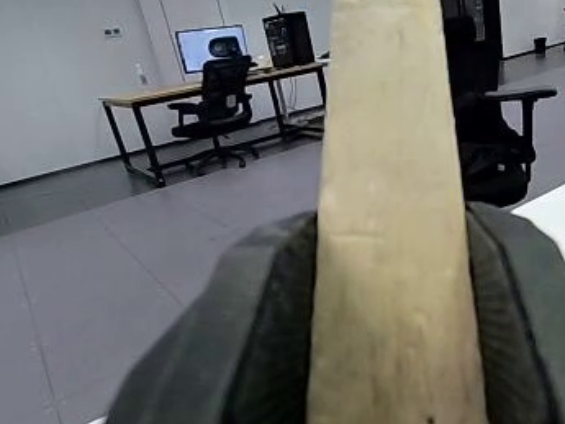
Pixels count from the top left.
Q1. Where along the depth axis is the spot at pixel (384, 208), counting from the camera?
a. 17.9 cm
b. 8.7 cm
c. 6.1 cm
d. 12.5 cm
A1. b

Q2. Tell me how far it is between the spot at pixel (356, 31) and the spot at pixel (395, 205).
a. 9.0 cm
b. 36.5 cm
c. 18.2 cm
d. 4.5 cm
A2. d

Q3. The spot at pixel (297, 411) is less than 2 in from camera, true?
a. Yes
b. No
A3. b

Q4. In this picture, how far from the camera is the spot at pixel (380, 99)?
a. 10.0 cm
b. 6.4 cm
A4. a

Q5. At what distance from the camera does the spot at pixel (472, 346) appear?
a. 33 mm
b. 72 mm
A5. b

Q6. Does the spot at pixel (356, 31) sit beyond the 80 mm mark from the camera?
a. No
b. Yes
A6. b

